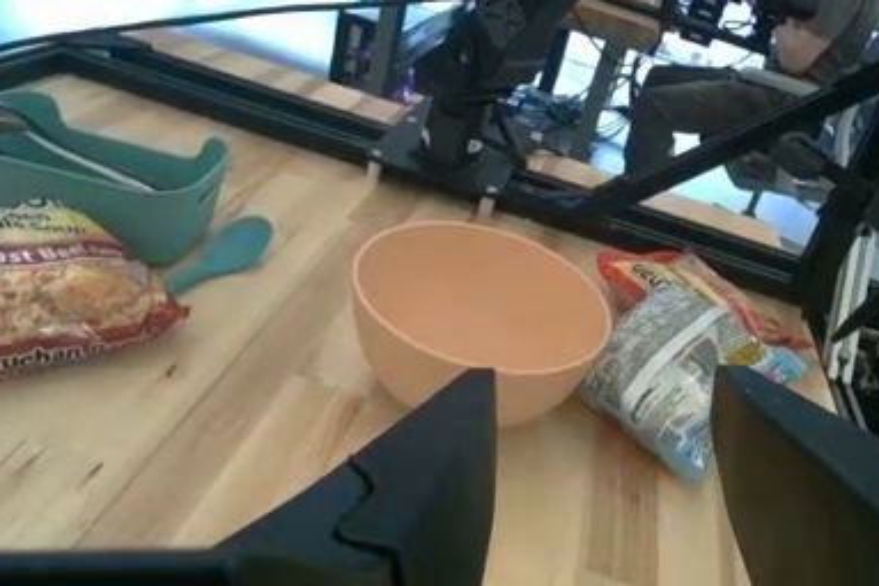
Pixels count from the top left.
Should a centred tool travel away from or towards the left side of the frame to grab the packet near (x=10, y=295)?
towards
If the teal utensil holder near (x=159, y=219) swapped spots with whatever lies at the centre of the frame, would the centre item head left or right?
left
